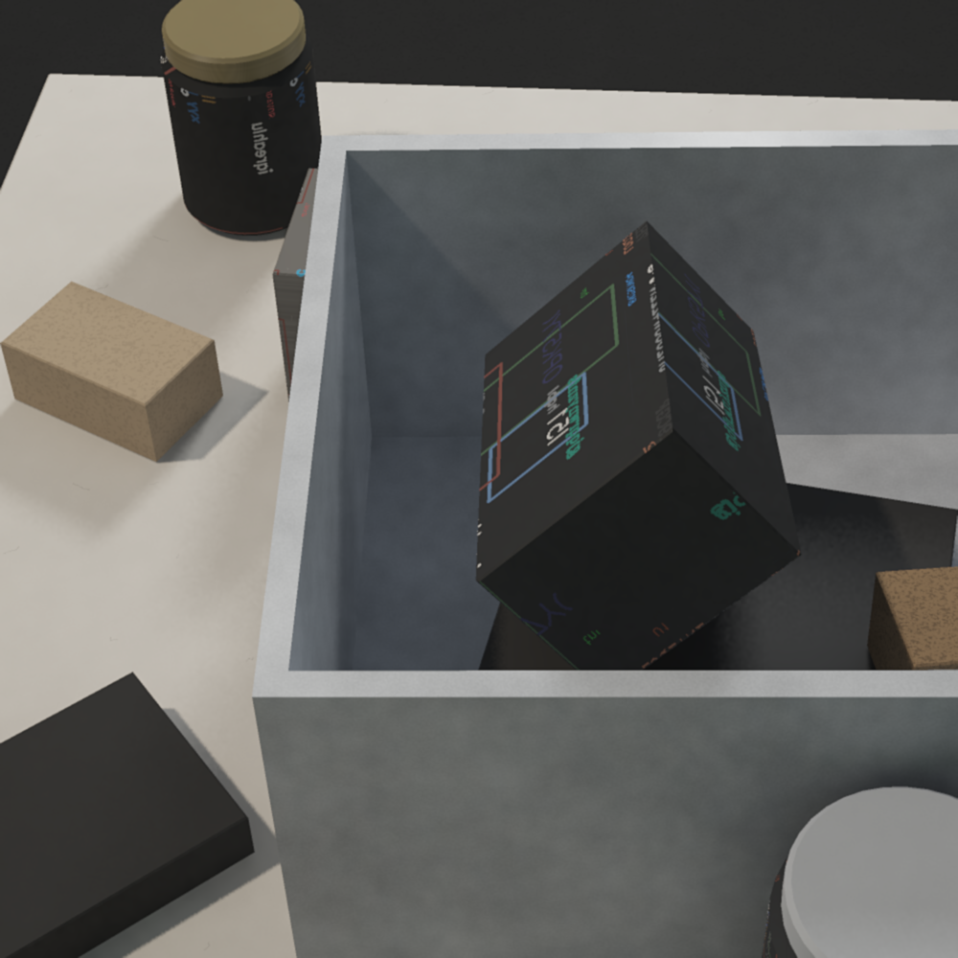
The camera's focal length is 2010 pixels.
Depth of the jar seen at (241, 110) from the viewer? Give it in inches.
39.7 inches
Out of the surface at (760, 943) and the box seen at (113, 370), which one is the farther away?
the box seen at (113, 370)
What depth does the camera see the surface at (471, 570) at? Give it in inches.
35.3 inches
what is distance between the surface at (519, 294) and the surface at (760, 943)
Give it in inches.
12.2 inches
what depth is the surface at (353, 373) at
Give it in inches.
34.1 inches
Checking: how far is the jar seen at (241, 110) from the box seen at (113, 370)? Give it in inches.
6.2 inches
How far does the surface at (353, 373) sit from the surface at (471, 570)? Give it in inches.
4.1 inches
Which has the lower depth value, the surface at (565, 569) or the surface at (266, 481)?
the surface at (565, 569)
